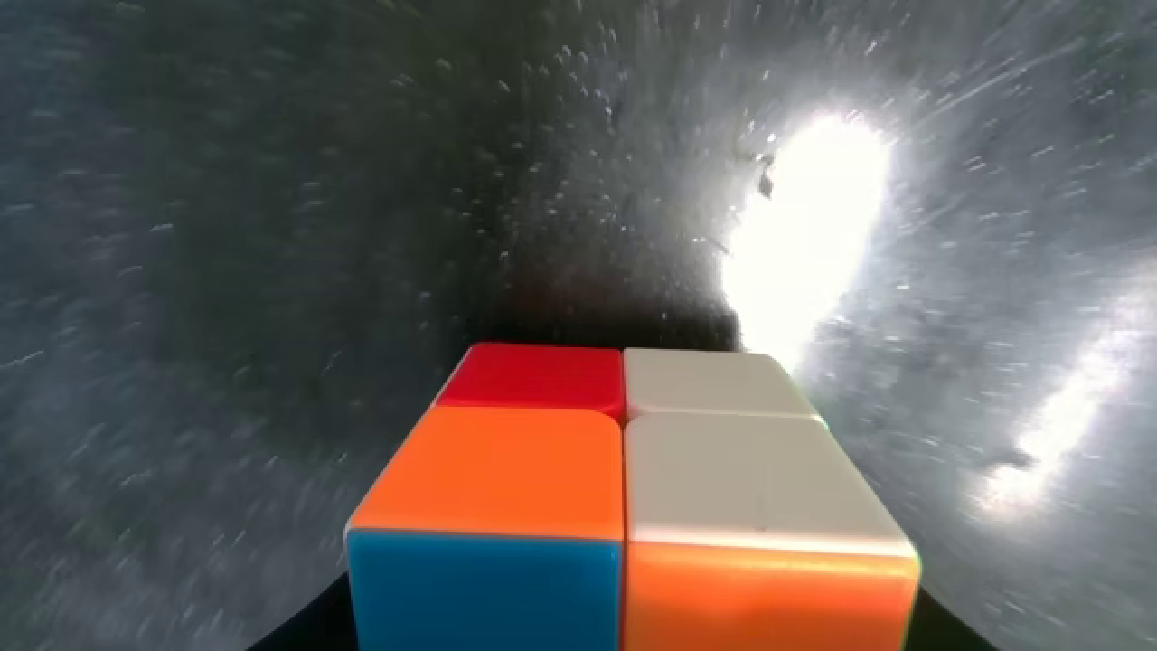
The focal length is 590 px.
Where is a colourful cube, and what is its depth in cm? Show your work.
Pixel: (483, 532)
Edge pixels: (348, 528), (622, 528)
Span in pixels = 622 - 348 = 274 px
Real span ≈ 2.7 cm
Distance from the camera = focal length · real span / span in pixels = 590 · 2.7 / 274 = 5.8 cm
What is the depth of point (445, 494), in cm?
6.2
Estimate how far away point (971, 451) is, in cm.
11.3
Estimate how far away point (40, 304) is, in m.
0.111
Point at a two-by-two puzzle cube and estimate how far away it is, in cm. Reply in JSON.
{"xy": [561, 532], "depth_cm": 5.7}
